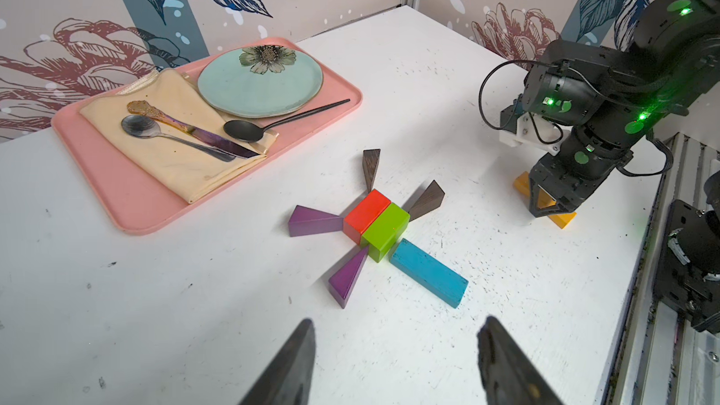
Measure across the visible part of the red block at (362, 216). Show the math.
Real size ≈ 6.4 cm
Edge pixels: (348, 236), (380, 193)
Apparent size = sqrt((380 - 348)^2 + (236 - 193)^2) = 54 px
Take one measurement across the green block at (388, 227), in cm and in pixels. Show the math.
Real size ≈ 6.3 cm
Edge pixels: (368, 251), (403, 210)
Apparent size = sqrt((403 - 368)^2 + (251 - 210)^2) = 54 px
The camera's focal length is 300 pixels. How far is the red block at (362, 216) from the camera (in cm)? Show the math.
Distance = focal length * real size / apparent size = 300 * 6.4 / 54 = 35.6 cm
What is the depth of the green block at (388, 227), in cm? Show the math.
Distance = focal length * real size / apparent size = 300 * 6.3 / 54 = 35.0 cm
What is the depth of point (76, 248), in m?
0.33
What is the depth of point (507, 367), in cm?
7.3
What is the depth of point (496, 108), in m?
0.60
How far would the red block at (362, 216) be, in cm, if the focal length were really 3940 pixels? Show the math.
Distance = focal length * real size / apparent size = 3940 * 6.4 / 54 = 467.0 cm
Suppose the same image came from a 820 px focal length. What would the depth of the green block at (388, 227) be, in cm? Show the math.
Distance = focal length * real size / apparent size = 820 * 6.3 / 54 = 95.7 cm
